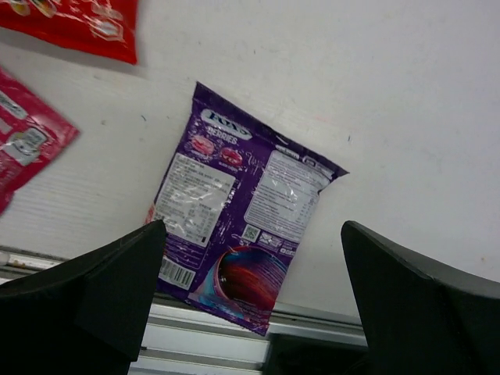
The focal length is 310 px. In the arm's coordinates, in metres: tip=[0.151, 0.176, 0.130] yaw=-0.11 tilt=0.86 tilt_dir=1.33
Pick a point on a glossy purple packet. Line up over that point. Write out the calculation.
Glossy purple packet: at (237, 198)
Spot straight below the gripper: (237, 212)
Error right in the picture ≈ 0.000 m
Error up in the picture ≈ 0.010 m
Picture right, in the arm's axes = (cos(yaw), sin(yaw)) = (cos(-0.11), sin(-0.11)) = (0.994, -0.110)
Picture up, in the arm's axes = (-sin(yaw), cos(yaw)) = (0.110, 0.994)
Move = error right × picture right + error up × picture up = 0.000 × (0.994, -0.110) + 0.010 × (0.110, 0.994) = (0.001, 0.010) m
Goal = tip + move = (0.151, 0.176) + (0.001, 0.010) = (0.152, 0.186) m
Length of the move = √(0.001² + 0.010²) = 0.010 m
Lined up already (within 0.02 m)? 0.010 < 0.02, so yes
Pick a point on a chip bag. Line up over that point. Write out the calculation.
Chip bag: at (92, 26)
Spot straight below the gripper: (237, 212)
Error right in the picture ≈ -0.102 m
Error up in the picture ≈ 0.133 m
Picture right, in the arm's axes = (cos(yaw), sin(yaw)) = (cos(-0.11), sin(-0.11)) = (0.994, -0.110)
Picture up, in the arm's axes = (-sin(yaw), cos(yaw)) = (0.110, 0.994)
Move = error right × picture right + error up × picture up = -0.102 × (0.994, -0.110) + 0.133 × (0.110, 0.994) = (-0.087, 0.143) m
Goal = tip + move = (0.151, 0.176) + (-0.087, 0.143) = (0.064, 0.319) m
Length of the move = √((-0.087)² + 0.143²) = 0.167 m
Lined up already (within 0.02 m)? 0.167 ≥ 0.02, so no
